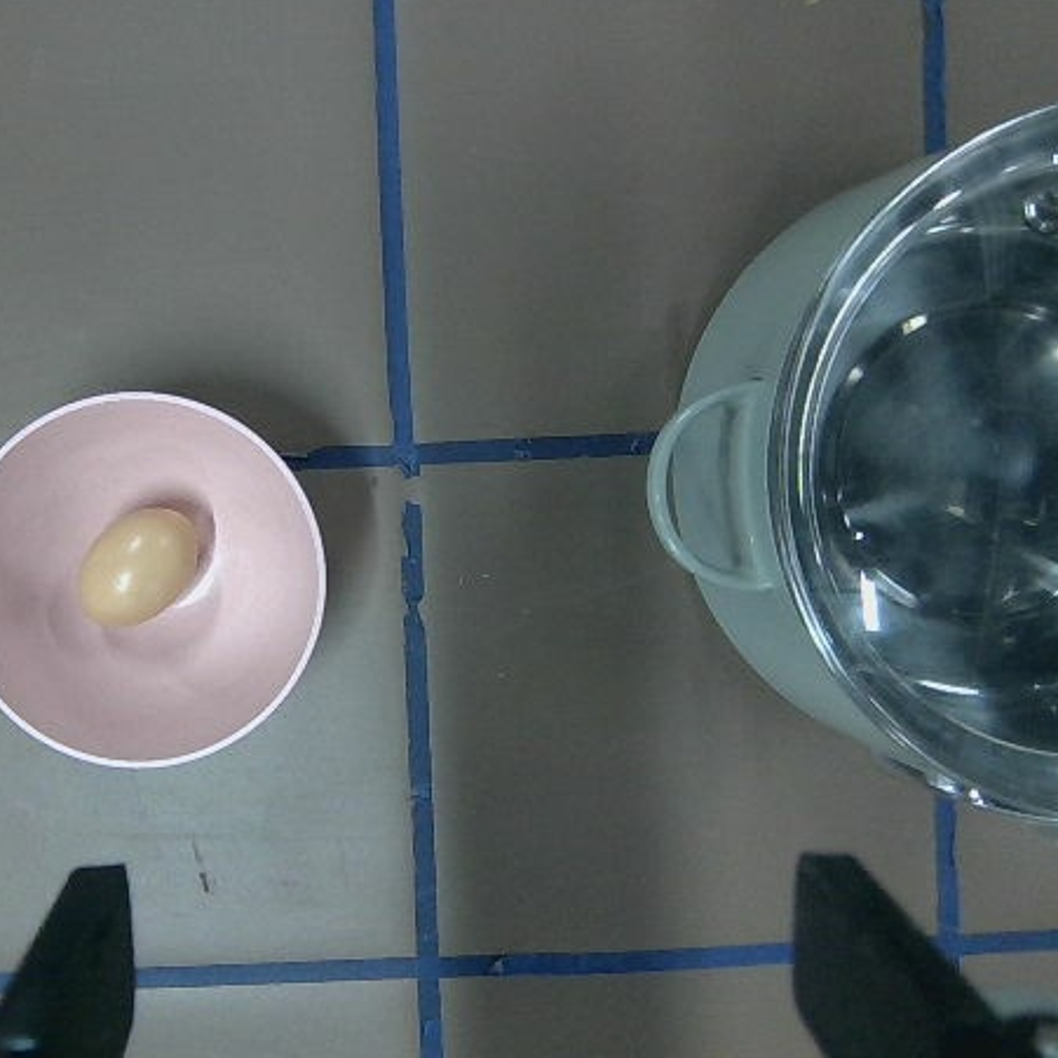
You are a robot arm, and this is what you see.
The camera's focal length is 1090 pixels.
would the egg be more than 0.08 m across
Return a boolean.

false

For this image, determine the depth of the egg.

0.457 m

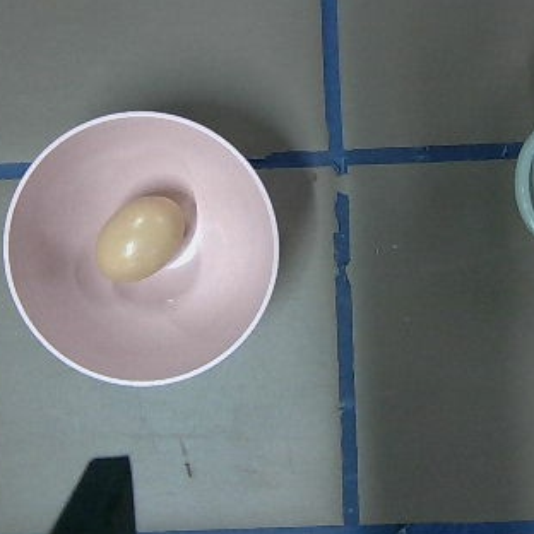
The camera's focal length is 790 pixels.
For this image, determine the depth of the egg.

0.455 m

